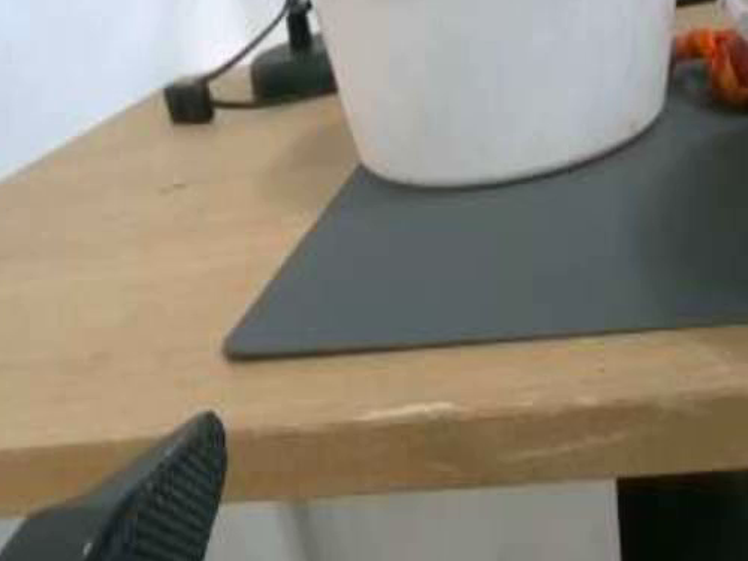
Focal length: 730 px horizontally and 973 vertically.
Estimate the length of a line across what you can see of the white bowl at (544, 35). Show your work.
True span ~ 17.8 cm
Edges: (339, 80), (674, 8)
Apparent span = sqrt((674 - 339)**2 + (80 - 8)**2) = 343 px
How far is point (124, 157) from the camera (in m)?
0.580
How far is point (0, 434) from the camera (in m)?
0.260
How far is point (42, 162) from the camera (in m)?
0.608
